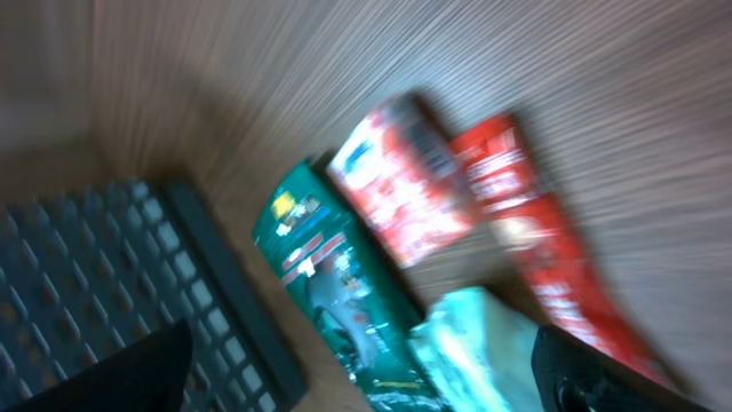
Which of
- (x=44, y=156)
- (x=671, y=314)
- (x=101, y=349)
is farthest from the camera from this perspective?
(x=44, y=156)

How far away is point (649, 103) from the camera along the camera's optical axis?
12.8 centimetres

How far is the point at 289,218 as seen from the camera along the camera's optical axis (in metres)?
0.276

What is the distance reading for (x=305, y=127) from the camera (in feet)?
0.841

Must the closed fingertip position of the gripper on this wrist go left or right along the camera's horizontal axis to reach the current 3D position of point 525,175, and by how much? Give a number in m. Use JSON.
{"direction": "right", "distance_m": 0.069}

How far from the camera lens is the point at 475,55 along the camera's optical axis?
0.530 ft

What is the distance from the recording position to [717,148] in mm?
121

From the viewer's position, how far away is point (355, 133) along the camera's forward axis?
0.630 feet

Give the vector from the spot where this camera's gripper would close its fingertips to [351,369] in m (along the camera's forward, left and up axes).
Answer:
(0.231, 0.009, -0.110)

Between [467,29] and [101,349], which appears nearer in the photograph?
[467,29]

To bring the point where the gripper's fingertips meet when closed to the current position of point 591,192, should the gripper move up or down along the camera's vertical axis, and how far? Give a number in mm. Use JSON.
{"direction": "up", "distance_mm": 40}

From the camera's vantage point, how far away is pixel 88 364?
0.320 metres

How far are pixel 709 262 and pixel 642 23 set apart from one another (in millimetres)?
89

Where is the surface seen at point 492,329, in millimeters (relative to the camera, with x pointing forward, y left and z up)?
(175, -61, -59)

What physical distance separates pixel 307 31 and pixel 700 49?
18.3cm

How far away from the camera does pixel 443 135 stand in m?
0.187

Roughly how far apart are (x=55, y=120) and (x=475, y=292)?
70.5 centimetres

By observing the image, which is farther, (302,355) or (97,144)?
(97,144)

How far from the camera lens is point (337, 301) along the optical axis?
0.915 ft

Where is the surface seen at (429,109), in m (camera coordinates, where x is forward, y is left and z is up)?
(0.187, -0.034, 0.048)

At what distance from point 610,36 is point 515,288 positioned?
12.2 centimetres

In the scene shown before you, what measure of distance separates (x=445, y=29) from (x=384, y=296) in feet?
0.529

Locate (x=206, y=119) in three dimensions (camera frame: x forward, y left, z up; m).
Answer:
(0.348, 0.147, 0.080)

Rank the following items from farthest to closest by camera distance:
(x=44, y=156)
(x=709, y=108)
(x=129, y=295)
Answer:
(x=44, y=156)
(x=129, y=295)
(x=709, y=108)

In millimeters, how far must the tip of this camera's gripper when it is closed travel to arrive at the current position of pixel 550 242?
106

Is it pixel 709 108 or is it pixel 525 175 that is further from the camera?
pixel 525 175

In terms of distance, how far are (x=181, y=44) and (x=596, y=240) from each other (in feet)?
1.136
